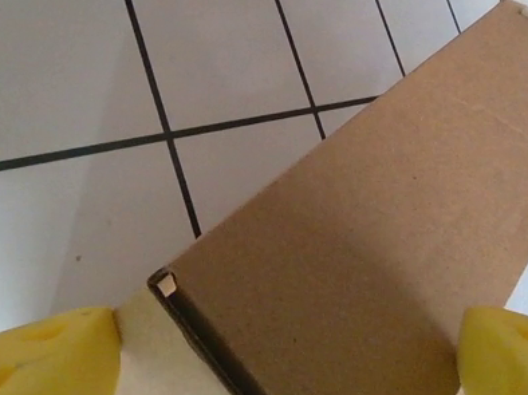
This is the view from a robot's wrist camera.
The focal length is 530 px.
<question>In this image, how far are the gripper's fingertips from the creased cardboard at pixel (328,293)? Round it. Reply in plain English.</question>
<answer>Distance from the fingertips to the creased cardboard at pixel (328,293): 1 centimetre.</answer>
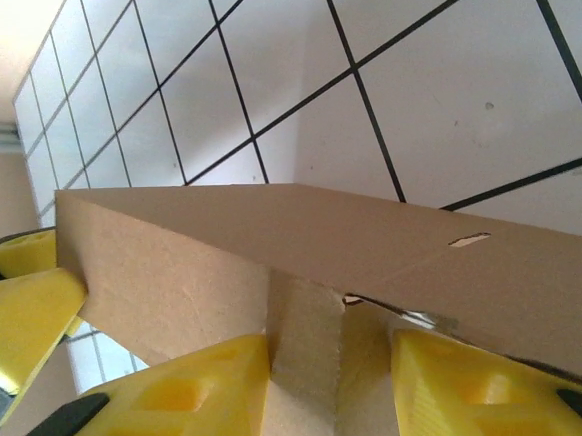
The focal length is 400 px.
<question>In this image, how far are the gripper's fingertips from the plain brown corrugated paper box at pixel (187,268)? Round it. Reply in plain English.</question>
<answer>Distance from the fingertips to the plain brown corrugated paper box: 5 centimetres.</answer>
